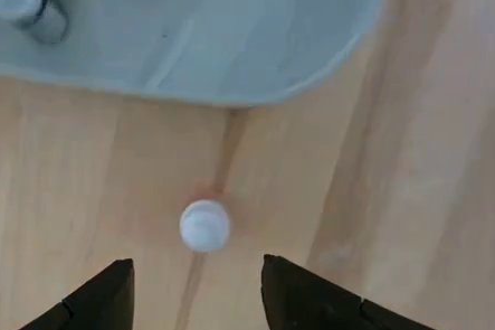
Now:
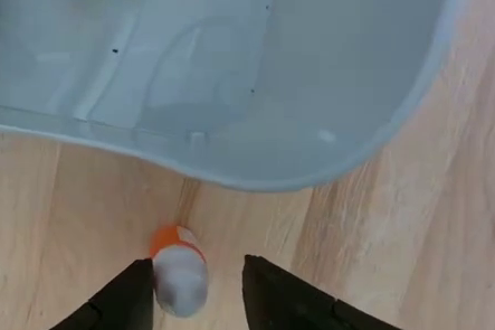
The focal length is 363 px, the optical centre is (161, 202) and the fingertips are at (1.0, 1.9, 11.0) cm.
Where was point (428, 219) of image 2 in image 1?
[458, 180]
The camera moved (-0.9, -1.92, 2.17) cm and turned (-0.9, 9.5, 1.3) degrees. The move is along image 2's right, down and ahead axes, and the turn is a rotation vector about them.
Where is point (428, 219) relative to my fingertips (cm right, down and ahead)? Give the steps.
Same point in image 1: (458, 180)
Lens distortion: small
With the camera's turn undone = (458, 180) rotated by (0.9, -9.5, -1.3) degrees = (369, 172)
Shift in x = 369 - 428 = -59 px
Pixels from centre = 369 - 161 = 208 px
Depth = (focal length * move right - pixels from centre * move ahead) / shift = (363 * (-0.9) - 208 * 2.17) / (-59) = (-326.7 - 451.36) / (-59) = -778.06 / (-59) = 13.2 cm
Right of the camera = (x - centre x) * depth / focal length = (428 - 161) * 13.2 / 363 = 9.7 cm
Down from the camera = (y - centre y) * depth / focal length = (219 - 202) * 13.2 / 363 = 0.6 cm
From the fingertips = (right, down, depth) - fingertips = (9.7, 0.6, 13.2) - (1.0, 1.9, 11.0) = (8.7, -1.3, 2.2) cm
Would closing now pinch that exact spot? no
